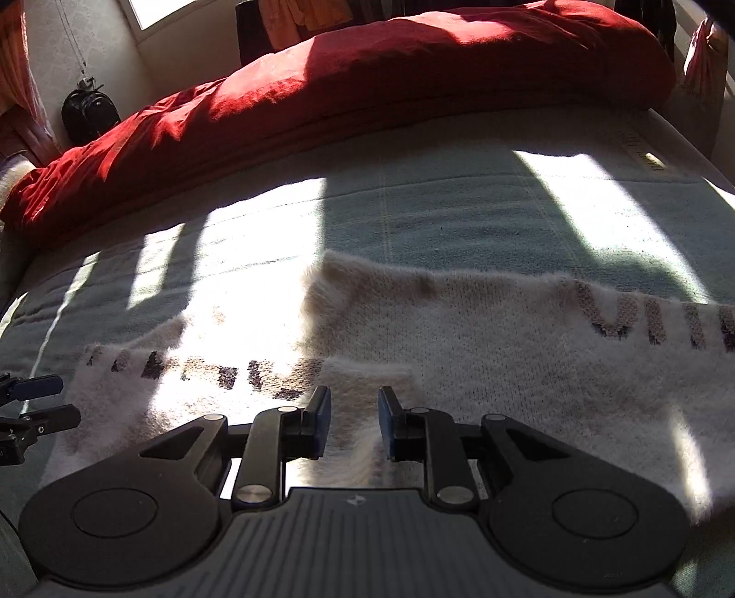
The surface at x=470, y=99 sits 44 cm from the camera.
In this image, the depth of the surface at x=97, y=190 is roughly 56 cm.
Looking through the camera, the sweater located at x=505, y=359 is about 20 cm away.
